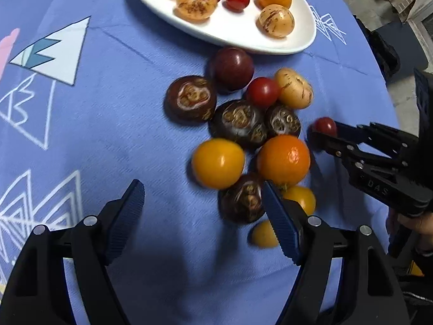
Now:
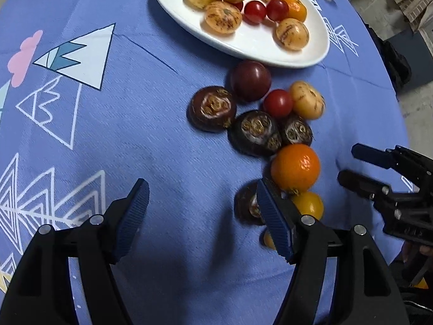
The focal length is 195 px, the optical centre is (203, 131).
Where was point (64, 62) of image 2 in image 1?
[38, 59]
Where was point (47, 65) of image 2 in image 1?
[22, 63]
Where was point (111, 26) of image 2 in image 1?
[86, 19]
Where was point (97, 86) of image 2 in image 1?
[71, 82]
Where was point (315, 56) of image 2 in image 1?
[301, 42]
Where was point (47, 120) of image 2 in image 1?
[22, 120]
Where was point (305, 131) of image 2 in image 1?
[292, 121]
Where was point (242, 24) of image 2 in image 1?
[221, 10]
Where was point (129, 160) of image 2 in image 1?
[104, 158]
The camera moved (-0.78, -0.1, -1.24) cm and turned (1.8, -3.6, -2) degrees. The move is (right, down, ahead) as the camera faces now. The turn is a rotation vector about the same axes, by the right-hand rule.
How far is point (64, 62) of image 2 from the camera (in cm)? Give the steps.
Same point in image 1: (38, 59)
Lens distortion: too large to triangulate
Depth ≈ 16.3 cm
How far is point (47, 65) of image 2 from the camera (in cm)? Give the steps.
Same point in image 1: (22, 63)
Lens distortion: too large to triangulate
Depth ≈ 15.8 cm
